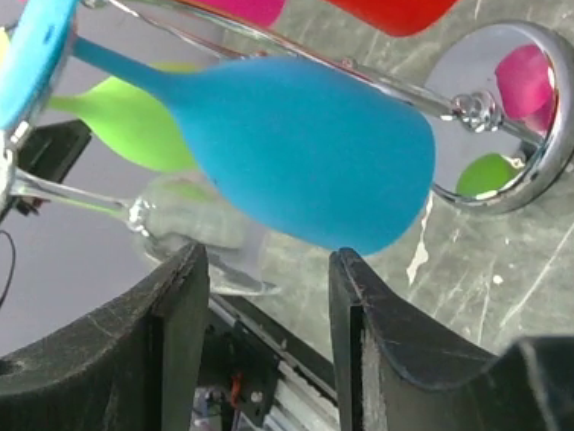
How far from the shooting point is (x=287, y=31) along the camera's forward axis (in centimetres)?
74.2

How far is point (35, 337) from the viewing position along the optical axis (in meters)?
0.905

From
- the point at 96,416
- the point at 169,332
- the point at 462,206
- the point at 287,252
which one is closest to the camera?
the point at 96,416

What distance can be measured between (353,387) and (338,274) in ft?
0.088

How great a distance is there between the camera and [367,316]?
3.76 inches

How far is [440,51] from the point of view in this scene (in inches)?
20.17

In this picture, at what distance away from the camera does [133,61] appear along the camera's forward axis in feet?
0.727

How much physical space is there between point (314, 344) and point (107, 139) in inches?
12.51

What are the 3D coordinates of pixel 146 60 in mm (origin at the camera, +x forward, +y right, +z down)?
(888, -211, -234)

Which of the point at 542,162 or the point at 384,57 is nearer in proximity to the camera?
the point at 542,162

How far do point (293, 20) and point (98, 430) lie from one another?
2.356 feet

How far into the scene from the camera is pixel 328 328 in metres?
0.596

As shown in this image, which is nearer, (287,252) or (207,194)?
(207,194)

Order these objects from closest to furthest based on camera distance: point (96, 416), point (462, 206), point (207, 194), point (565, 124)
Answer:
point (96, 416) < point (207, 194) < point (565, 124) < point (462, 206)

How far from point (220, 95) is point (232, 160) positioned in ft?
0.086

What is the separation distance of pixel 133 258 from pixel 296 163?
29.97 inches

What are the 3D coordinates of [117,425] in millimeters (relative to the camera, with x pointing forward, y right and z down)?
(75, -21, 26)

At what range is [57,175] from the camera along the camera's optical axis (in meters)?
0.536

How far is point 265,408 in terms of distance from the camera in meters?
0.657

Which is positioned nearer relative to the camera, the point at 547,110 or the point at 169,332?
the point at 169,332

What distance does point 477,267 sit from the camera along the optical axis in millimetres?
452

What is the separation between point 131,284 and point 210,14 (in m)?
0.679

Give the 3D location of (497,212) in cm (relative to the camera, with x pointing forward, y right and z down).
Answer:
(43.8, 15.4, -0.3)
